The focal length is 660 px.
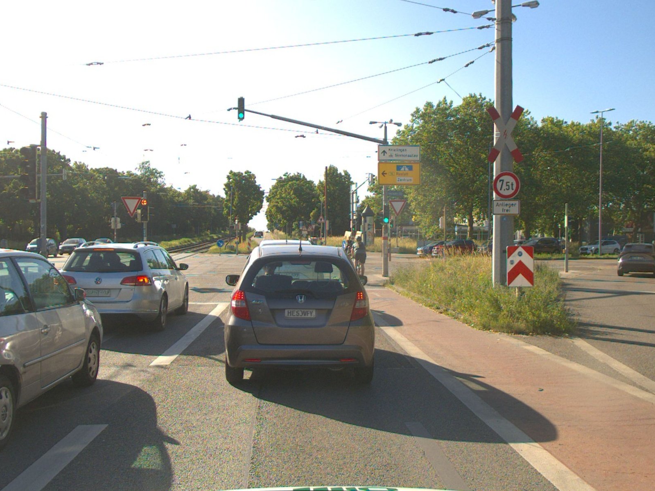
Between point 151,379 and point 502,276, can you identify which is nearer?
point 151,379

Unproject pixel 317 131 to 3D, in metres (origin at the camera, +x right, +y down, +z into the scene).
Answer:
(-0.39, -4.13, 25.01)

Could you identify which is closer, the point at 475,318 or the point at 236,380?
the point at 236,380

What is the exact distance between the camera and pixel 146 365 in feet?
27.4

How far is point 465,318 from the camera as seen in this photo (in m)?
13.6

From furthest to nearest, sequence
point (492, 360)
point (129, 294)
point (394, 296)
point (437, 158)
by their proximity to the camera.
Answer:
point (437, 158) → point (394, 296) → point (129, 294) → point (492, 360)

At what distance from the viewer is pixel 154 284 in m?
10.9

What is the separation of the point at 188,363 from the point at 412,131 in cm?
7168

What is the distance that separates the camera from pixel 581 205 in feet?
261

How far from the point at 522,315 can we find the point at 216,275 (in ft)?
62.3

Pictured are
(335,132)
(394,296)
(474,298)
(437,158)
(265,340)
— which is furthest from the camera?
(437,158)

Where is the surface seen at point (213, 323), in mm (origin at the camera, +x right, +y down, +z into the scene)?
(-2165, 1410, 12443)

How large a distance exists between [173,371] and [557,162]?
7921 cm

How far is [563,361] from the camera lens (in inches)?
359

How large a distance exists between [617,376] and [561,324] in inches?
157

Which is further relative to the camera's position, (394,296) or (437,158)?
(437,158)

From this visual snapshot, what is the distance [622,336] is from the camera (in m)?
11.7

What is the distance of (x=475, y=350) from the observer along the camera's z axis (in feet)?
32.4

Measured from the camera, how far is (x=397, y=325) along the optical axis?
1289 centimetres

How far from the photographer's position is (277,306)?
6.87m

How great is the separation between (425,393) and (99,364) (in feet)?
11.8

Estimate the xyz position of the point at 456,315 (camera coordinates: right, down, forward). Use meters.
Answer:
(2.82, 1.46, 14.56)

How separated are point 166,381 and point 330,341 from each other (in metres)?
1.94
